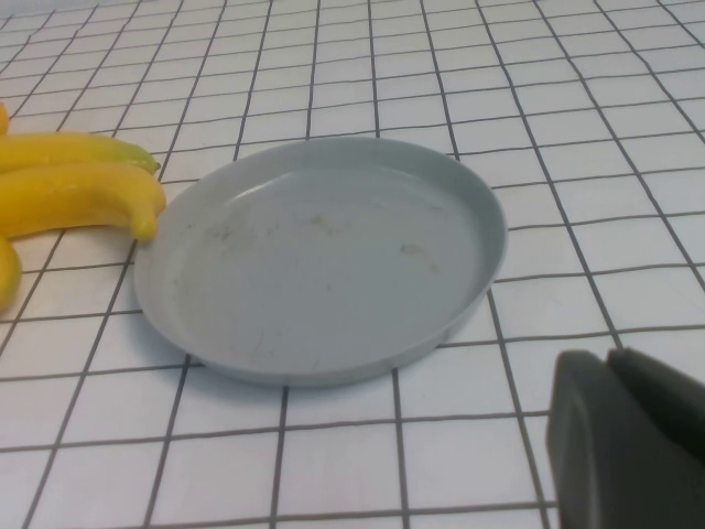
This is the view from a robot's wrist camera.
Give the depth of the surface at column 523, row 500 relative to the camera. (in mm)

244 mm

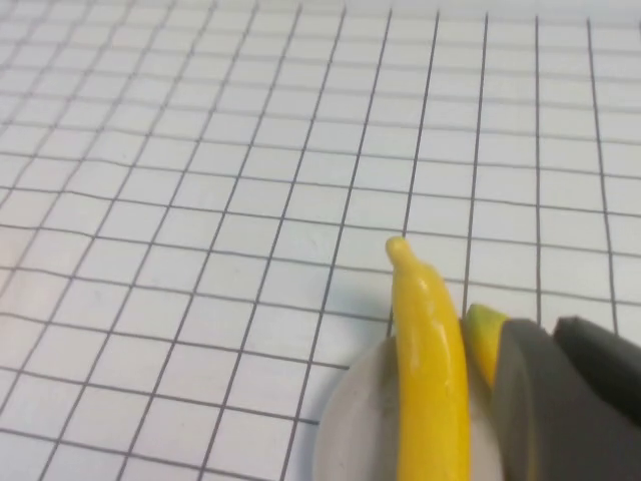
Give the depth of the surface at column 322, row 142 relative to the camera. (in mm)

541 mm

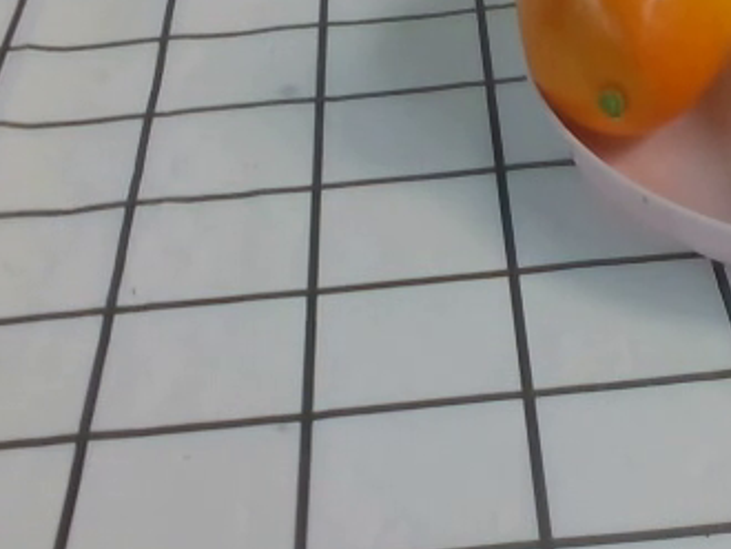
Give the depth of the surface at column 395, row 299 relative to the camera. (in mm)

316 mm

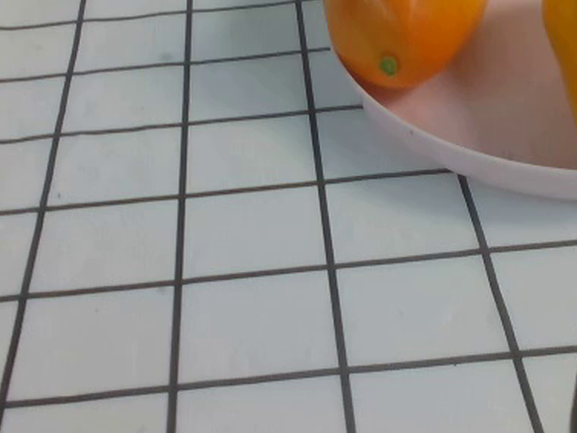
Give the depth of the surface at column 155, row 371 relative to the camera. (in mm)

268 mm

